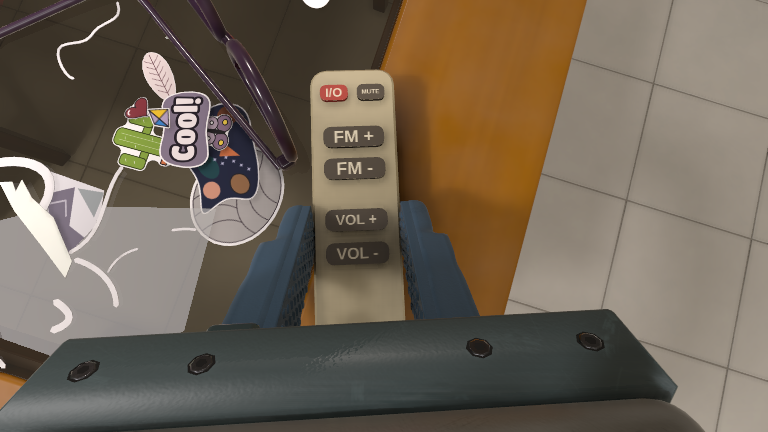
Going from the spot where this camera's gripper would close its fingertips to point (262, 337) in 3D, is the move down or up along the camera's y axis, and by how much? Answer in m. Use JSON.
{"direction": "down", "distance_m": 0.020}

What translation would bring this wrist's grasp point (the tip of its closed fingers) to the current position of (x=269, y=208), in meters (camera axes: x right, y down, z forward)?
(-0.044, -0.007, 0.020)

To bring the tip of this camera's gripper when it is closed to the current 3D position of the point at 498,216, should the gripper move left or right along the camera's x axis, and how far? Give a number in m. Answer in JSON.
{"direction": "right", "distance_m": 0.068}

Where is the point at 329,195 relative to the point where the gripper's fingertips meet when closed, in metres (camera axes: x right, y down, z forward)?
(-0.012, -0.012, -0.003)

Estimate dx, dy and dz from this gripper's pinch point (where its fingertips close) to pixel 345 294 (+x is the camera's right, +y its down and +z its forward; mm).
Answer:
(-4, 29, -8)

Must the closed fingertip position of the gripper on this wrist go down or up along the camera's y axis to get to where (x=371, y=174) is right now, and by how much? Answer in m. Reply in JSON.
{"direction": "up", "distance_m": 0.021}

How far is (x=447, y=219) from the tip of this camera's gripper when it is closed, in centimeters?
4.8

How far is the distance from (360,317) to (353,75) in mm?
105

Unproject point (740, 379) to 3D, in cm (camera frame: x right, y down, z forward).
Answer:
(87.2, 40.0, 92.5)

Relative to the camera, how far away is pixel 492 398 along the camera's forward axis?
0.060 m

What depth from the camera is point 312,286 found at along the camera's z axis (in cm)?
18.0

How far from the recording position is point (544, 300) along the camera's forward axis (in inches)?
36.85

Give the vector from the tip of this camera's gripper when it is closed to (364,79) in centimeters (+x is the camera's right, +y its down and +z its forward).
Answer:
(0.3, -6.4, 0.4)

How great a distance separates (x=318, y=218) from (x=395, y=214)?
32 millimetres

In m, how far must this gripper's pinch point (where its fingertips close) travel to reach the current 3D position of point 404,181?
0.038

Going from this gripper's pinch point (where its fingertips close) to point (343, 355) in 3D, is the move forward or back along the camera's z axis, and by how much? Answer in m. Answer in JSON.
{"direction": "back", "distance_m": 0.095}

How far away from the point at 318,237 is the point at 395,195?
0.037m

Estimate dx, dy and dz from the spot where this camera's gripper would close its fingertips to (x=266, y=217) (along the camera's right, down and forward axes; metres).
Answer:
(-0.045, -0.002, 0.019)

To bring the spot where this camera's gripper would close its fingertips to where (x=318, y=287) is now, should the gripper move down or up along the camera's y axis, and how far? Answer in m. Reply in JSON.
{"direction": "down", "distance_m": 0.026}

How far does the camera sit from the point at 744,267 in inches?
37.79
